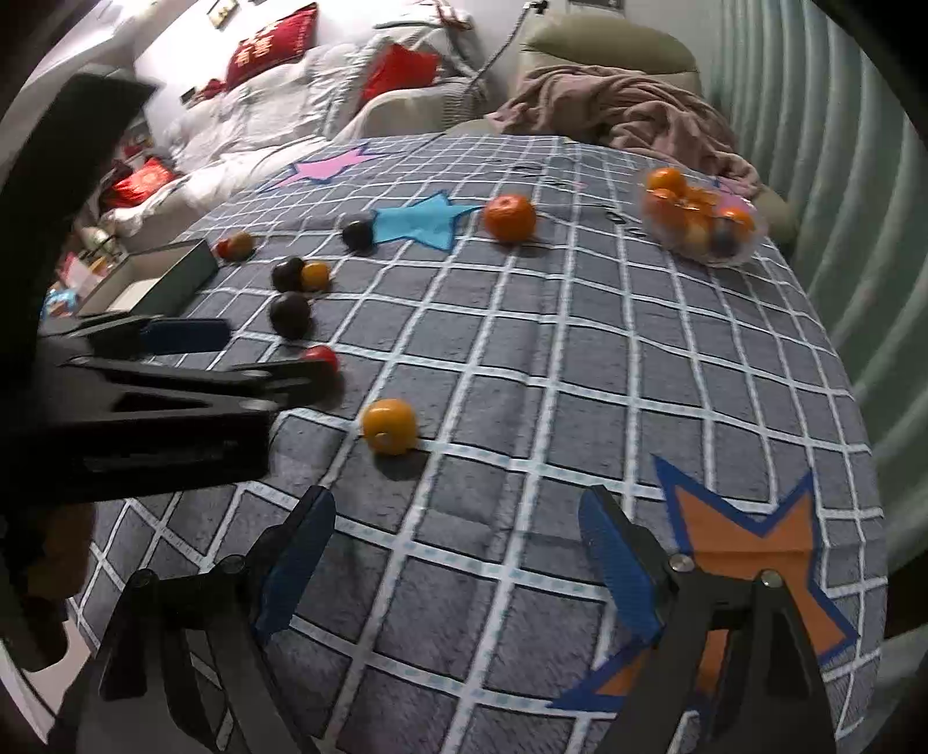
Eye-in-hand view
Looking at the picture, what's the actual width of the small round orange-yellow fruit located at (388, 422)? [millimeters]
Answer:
Around 21 mm.
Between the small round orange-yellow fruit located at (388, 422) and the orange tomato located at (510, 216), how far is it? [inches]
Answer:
Around 6.6 in.
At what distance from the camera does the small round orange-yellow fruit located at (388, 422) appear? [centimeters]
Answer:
Around 13.1 cm.
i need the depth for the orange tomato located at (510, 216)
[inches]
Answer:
Around 8.5 in.
